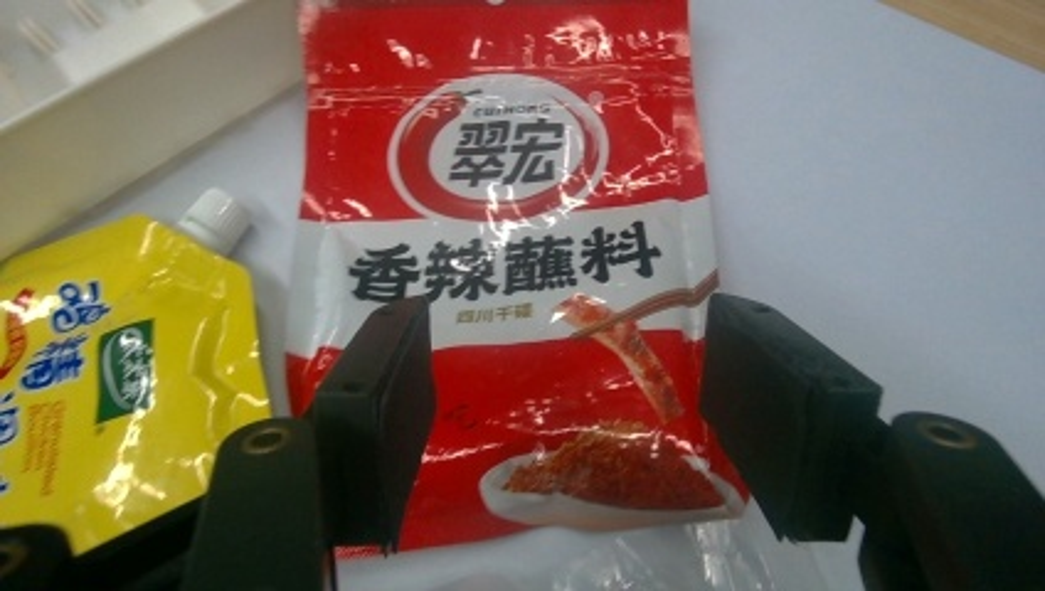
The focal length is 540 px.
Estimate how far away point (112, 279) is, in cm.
20.3
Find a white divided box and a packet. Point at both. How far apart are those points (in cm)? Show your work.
White divided box: pixel (131, 75), depth ≈ 19.9 cm
Packet: pixel (506, 193), depth ≈ 21.0 cm
Offset across the image ≈ 14.6 cm
Depth offset = 21.0 − 19.9 = 1.1 cm
Total distance = √(offset across the image² + depth offset²) = √(14.6² + 1.1²) = 14.6 cm
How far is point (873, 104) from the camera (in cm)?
21.8
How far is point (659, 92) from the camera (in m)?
0.220
